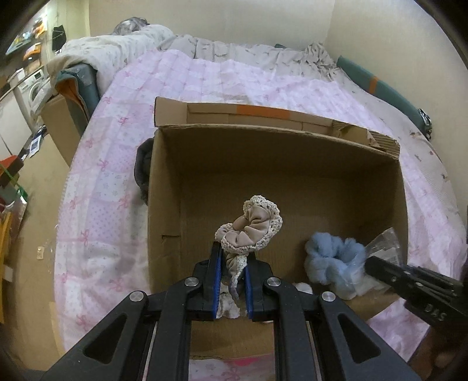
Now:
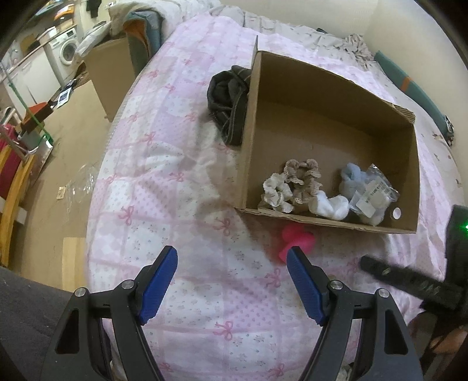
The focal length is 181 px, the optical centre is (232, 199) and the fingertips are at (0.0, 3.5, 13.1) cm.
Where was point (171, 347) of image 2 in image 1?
out of view
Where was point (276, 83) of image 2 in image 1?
[202, 153]
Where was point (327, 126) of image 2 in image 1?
[284, 187]
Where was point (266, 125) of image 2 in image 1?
[204, 209]
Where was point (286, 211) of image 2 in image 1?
[233, 317]
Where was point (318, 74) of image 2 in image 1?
[251, 134]
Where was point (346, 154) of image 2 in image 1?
[312, 218]
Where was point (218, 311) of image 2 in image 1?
out of view
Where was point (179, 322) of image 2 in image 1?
out of view
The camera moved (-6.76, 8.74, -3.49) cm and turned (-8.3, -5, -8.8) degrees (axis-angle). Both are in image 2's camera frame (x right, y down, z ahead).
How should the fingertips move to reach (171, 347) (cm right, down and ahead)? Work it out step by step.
Match in image 1: out of view, so can't triangulate
Depth by eye: about 13.5 cm
Right of the camera: about -6.4 cm
Down from the camera: about 15.6 cm
From the fingertips = (right, down, depth) - fingertips = (-6.4, 15.6, 13.5) - (0.0, 3.5, 13.1) = (-6.4, 12.1, 0.4) cm
Between the fingers? no
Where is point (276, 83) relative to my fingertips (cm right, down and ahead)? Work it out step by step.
Match in image 1: (202, 153)
Lens distortion: too large to triangulate
Depth by eye: about 20.3 cm
Right of the camera: about 6.0 cm
Down from the camera: about -15.8 cm
From the fingertips = (right, down, depth) - fingertips = (6.0, -15.8, 20.3) - (0.0, 3.5, 13.1) = (6.0, -19.3, 7.2) cm
Between the fingers? no
